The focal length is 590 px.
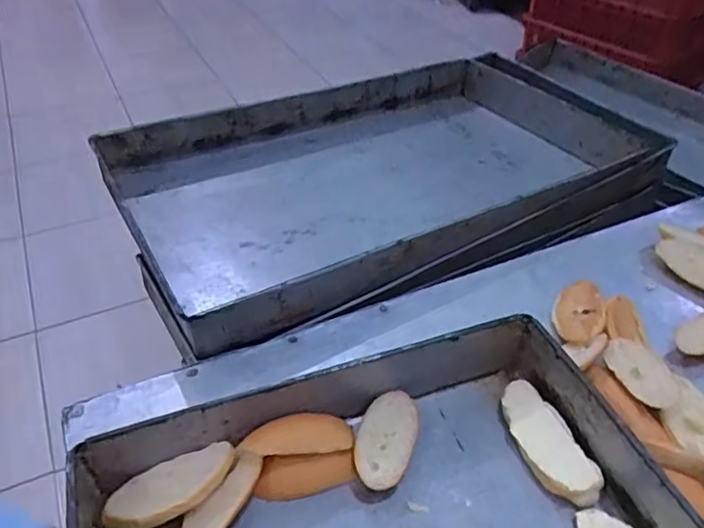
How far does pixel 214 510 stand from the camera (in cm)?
41.2

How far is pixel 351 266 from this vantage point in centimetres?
57.6

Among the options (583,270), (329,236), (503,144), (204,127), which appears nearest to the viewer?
(583,270)

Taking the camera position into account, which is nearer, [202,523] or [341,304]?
[202,523]

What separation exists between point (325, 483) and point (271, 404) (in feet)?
0.24

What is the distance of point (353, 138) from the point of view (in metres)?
0.89

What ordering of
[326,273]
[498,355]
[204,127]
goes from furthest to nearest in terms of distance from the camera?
[204,127]
[326,273]
[498,355]

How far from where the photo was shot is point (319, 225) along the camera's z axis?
71.7 cm

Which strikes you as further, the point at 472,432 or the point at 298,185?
the point at 298,185

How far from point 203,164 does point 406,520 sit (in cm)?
55.2

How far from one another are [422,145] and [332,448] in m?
0.56

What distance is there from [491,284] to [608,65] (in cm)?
105.9

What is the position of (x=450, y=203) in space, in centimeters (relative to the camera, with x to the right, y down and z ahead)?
(13.1, -8.0, 78.7)

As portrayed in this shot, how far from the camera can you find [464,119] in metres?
0.95

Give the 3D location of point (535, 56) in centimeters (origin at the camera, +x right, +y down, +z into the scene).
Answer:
(47.2, -53.4, 152.1)

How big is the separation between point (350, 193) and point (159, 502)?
1.533ft

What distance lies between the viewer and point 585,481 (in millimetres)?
423

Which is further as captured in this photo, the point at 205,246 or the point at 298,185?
the point at 298,185

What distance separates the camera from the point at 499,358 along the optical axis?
506mm

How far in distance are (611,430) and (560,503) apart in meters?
0.07

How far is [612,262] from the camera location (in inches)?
25.26

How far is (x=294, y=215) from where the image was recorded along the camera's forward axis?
2.335 feet

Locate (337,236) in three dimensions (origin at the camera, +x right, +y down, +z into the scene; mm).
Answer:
(-18, -33, 713)
